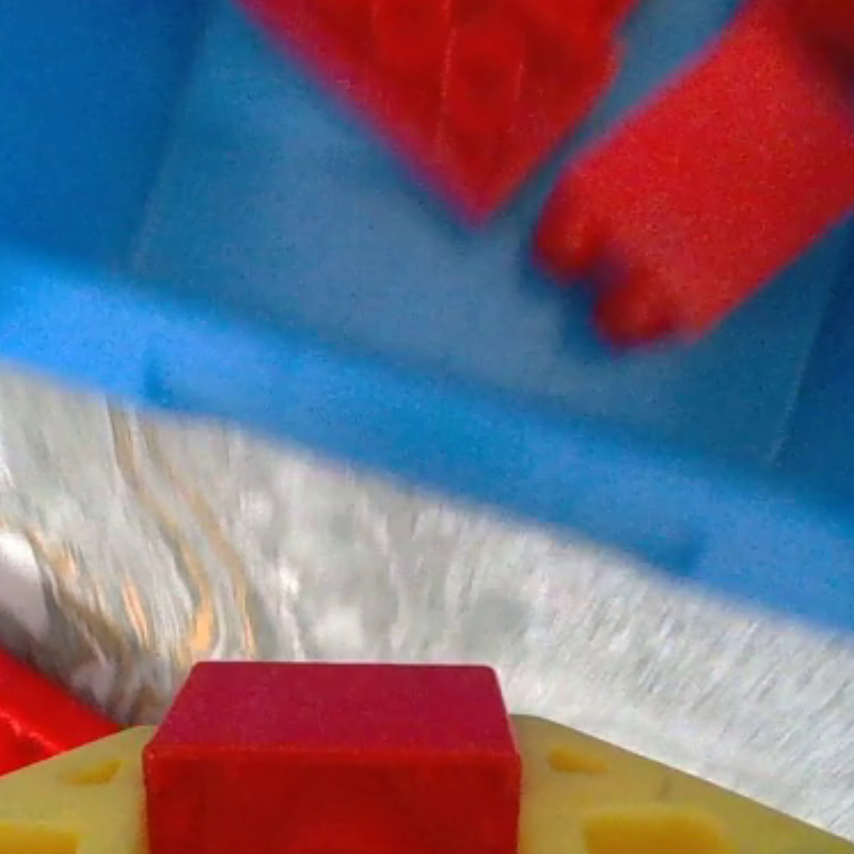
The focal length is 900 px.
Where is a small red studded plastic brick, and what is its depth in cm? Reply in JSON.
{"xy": [328, 786], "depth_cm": 7.3}
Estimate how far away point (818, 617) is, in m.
0.113
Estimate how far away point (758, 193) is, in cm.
13.2
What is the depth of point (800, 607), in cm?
11.4
